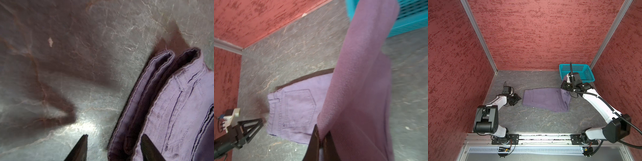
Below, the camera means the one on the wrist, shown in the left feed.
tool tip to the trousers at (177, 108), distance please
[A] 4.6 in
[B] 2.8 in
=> [A] 4.6 in
